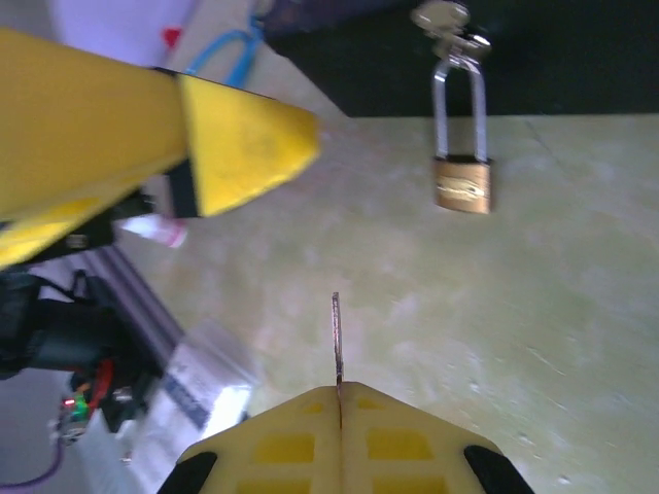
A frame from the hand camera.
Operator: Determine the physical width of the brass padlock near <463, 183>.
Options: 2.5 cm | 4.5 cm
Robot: 2.5 cm
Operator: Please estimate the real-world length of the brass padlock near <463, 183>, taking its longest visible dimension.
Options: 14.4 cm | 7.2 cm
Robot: 7.2 cm
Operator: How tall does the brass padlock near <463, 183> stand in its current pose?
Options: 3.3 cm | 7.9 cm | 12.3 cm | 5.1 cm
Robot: 5.1 cm
